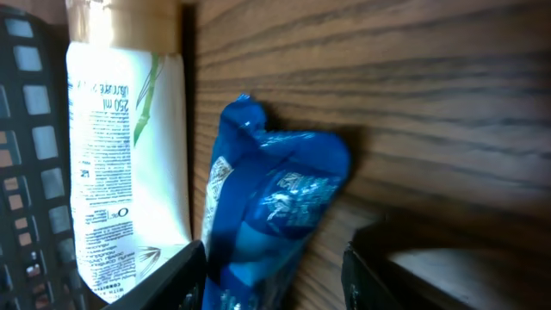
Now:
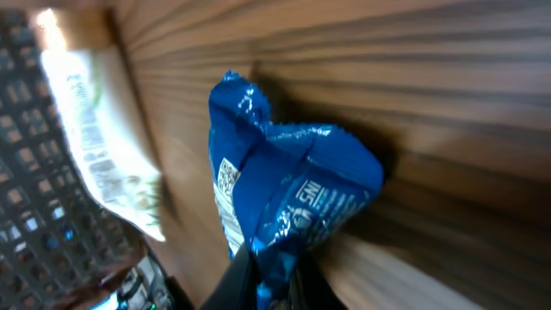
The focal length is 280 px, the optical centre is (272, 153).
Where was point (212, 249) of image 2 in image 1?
out of view
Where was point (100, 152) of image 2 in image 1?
[117, 210]
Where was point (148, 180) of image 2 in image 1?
[173, 254]
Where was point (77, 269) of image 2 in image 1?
out of view
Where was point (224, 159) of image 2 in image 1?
moved
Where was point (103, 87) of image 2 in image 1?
[154, 110]
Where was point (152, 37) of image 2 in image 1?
[291, 41]
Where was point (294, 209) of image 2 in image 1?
moved
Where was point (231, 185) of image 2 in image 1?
moved
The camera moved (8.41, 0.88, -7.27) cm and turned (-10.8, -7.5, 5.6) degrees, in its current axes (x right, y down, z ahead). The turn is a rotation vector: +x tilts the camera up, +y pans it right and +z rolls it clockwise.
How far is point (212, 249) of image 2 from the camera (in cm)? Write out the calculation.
Match in image 1: out of view, so can't triangulate
Depth by eye ≈ 23.2 cm
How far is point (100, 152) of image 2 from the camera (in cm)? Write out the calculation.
Match in image 1: (117, 210)
Lens distortion: small
Without the rotation = (117, 210) rotated by (10.8, 7.5, -5.6) degrees = (168, 167)
Disparity in x = 168 - 100 = 68 px
Pixels from centre = 168 - 272 = -104 px
Depth = (focal length × move right - pixels from centre × move ahead) / disparity = (280 × 8.41 - (-104) × (-7.27)) / 68 = (2354.8 - 756.08) / 68 = 1598.72 / 68 = 23.5 cm
